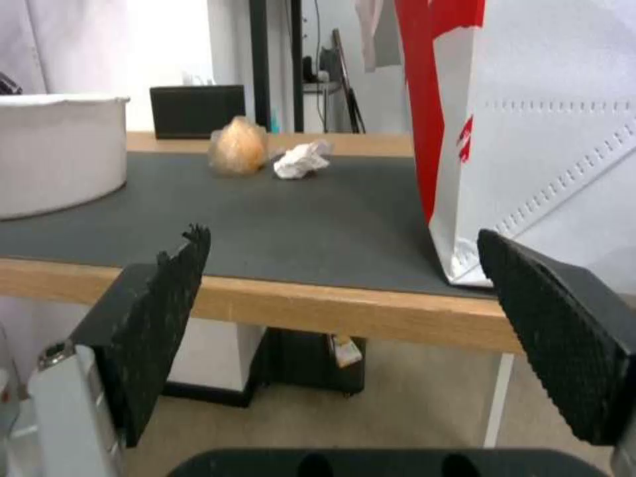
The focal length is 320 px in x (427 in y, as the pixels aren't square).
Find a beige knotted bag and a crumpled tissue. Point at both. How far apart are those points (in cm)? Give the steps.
Beige knotted bag: pixel (237, 154), depth: about 48.6 cm
Crumpled tissue: pixel (301, 161), depth: about 46.5 cm
Difference in the image plane: about 9.9 cm
Depth difference = 48.6 - 46.5 = 2.1 cm
Total distance = sqrt(difference in the image plane^2 + depth difference^2) = sqrt(9.9^2 + 2.1^2) = 10.1 cm
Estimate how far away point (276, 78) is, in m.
1.339
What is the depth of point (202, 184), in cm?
46.0
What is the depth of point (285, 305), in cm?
23.3
